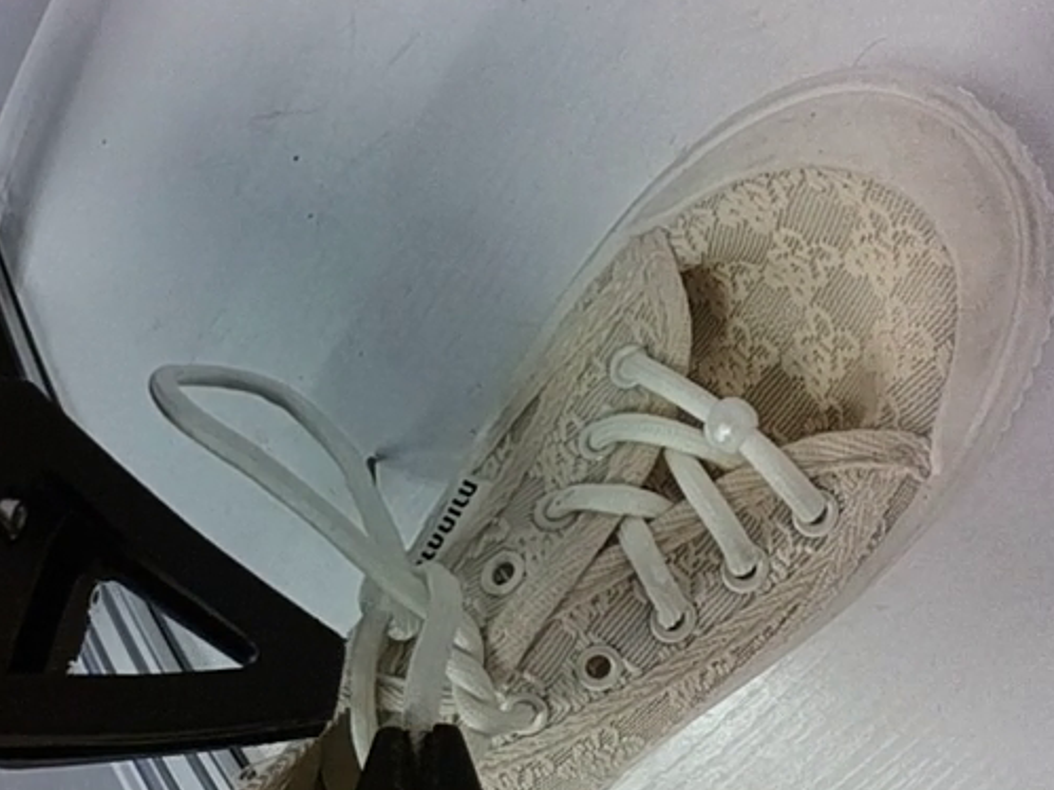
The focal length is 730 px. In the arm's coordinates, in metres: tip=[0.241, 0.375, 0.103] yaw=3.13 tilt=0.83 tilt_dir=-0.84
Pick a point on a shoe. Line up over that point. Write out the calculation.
Shoe: pixel (791, 351)
Spot straight below the gripper: (553, 684)
Gap right in the image ≈ 0.038 m
Gap up in the image ≈ 0.061 m
Image right, in the arm's axes = (cos(yaw), sin(yaw)) = (cos(3.13), sin(3.13)) = (-1.000, 0.012)
Image up, in the arm's axes = (-sin(yaw), cos(yaw)) = (-0.012, -1.000)
Move = gap right × image right + gap up × image up = 0.038 × (-1.000, 0.012) + 0.061 × (-0.012, -1.000) = (-0.039, -0.061) m
Goal = tip + move = (0.241, 0.375) + (-0.039, -0.061) = (0.202, 0.314) m
Distance to move = √((-0.039)² + (-0.061)²) = 0.072 m
Lined up already (within 0.02 m)? 0.072 ≥ 0.02, so no
